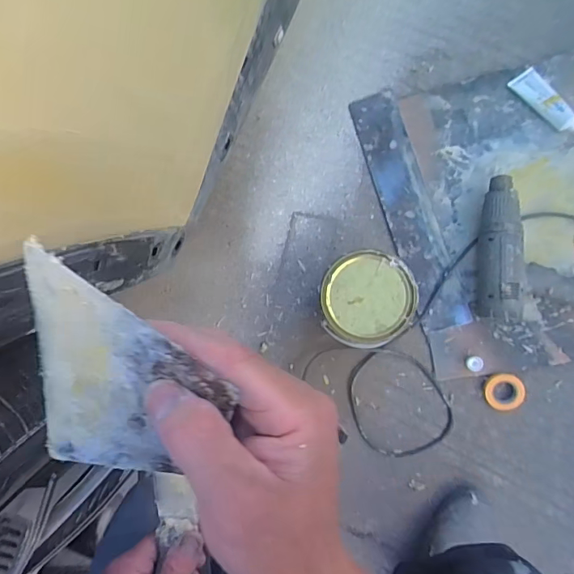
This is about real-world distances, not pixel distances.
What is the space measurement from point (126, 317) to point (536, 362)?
0.83 m

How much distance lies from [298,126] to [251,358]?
2.646 feet

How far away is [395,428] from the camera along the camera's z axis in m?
0.84

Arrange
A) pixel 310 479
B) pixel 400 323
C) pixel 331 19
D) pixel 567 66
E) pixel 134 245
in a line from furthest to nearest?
pixel 331 19
pixel 567 66
pixel 400 323
pixel 134 245
pixel 310 479

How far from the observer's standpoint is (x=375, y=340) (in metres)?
0.69

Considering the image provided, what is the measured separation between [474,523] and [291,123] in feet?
2.65

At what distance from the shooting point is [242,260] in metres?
0.89

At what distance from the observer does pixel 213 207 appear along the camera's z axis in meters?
0.90

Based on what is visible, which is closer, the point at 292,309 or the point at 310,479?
the point at 310,479

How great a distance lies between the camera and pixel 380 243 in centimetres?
86.5

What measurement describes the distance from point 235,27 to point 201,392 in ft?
1.09

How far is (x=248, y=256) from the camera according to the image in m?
0.89

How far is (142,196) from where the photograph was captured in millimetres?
353

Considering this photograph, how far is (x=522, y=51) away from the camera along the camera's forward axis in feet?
2.81

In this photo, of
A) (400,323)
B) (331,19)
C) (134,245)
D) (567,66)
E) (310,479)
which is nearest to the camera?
(310,479)

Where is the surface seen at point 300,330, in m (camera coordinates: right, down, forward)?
(0.026, 0.084, 0.867)

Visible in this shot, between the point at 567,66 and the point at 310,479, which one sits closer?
the point at 310,479

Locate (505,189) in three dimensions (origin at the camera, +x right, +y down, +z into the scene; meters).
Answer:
(0.359, -0.161, 0.765)

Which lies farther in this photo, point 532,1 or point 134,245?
point 532,1

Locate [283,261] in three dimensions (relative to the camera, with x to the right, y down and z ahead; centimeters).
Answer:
(-0.7, -4.8, 88.9)

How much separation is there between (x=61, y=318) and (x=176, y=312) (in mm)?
748

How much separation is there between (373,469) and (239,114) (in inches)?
26.04

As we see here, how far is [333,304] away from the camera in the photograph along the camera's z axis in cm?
71.8
